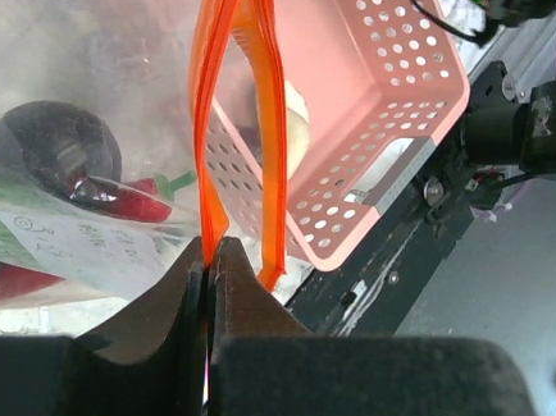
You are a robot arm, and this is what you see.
Estimate the distance that separates pixel (x=167, y=92) and pixel (x=24, y=8). (Unit: inches) No need to be exact. Answer: 4
Measure the straight-line distance from pixel (x=350, y=332) to pixel (x=60, y=63). (Unit: inches) No need to be exact. Answer: 13
How far does the camera sit from pixel (x=60, y=63) in inches? No need to be exact. Answer: 11
In this picture, how far from the camera is pixel (x=350, y=332) in inches? No need to be exact. Answer: 18
Work out how far pixel (x=245, y=277) is from the camera's viewpoint. (Unit: inches) No need to be exact. Answer: 4
how much behind pixel (x=24, y=8) is pixel (x=428, y=184)
(Unit: inches) No need to be exact. Answer: 9
